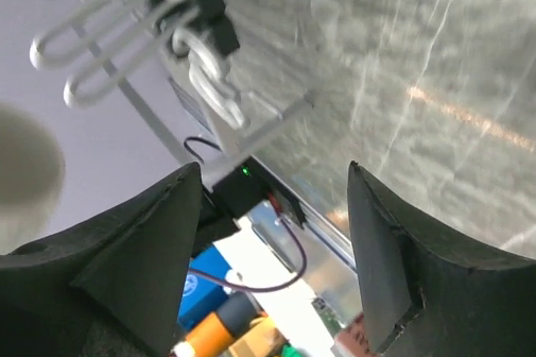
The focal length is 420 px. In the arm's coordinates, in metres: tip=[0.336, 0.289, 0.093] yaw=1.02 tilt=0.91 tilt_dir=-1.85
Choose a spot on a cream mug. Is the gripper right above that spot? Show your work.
Cream mug: pixel (1, 162)
Going straight down, the gripper lands at: (423, 61)
Error right in the picture ≈ -0.123 m
Error up in the picture ≈ -0.073 m
Picture right, in the arm's axes = (cos(yaw), sin(yaw)) = (cos(1.02), sin(1.02)) = (0.523, 0.852)
Picture up, in the arm's axes = (-sin(yaw), cos(yaw)) = (-0.852, 0.523)
Move = error right × picture right + error up × picture up = -0.123 × (0.523, 0.852) + (-0.073) × (-0.852, 0.523) = (-0.002, -0.143) m
Goal = tip + move = (0.336, 0.289) + (-0.002, -0.143) = (0.334, 0.146) m
Distance to move = √((-0.002)² + (-0.143)²) = 0.143 m
Lined up (within 0.02 m)? 0.143 ≥ 0.02, so no
